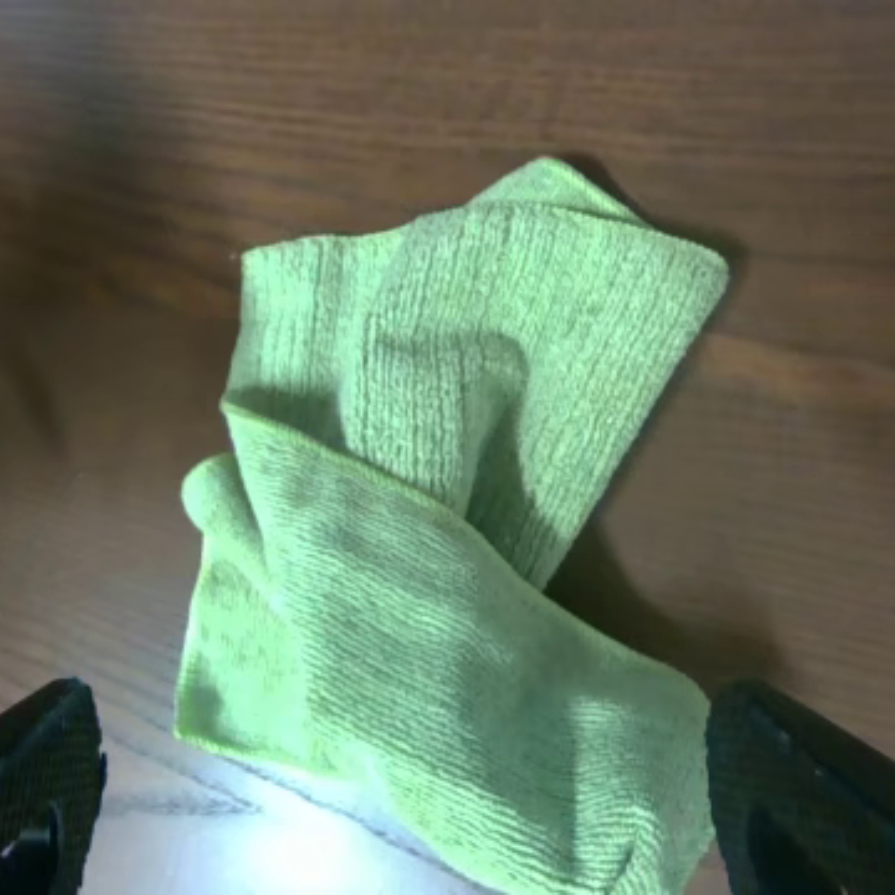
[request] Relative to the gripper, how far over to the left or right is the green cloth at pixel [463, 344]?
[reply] About 22 millimeters to the right.
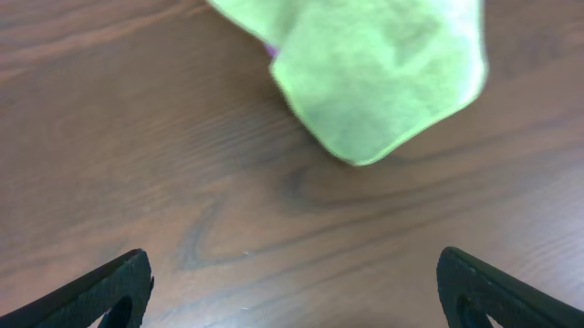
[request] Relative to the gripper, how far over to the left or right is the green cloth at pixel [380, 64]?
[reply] About 77 millimeters to the right.
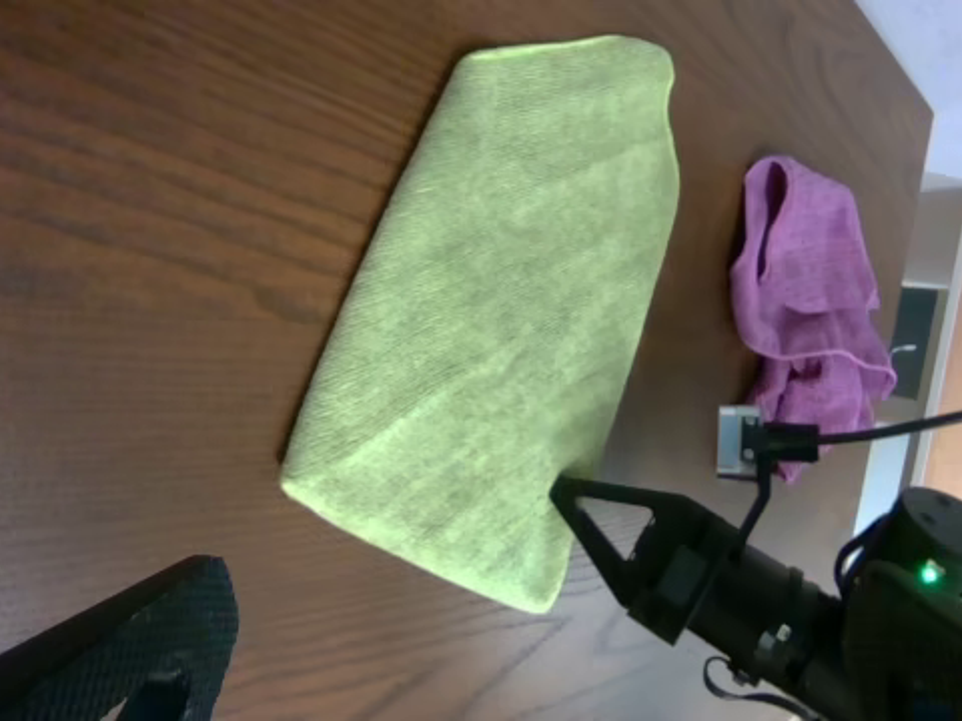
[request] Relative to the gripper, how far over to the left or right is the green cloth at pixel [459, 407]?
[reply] About 36 millimeters to the left.
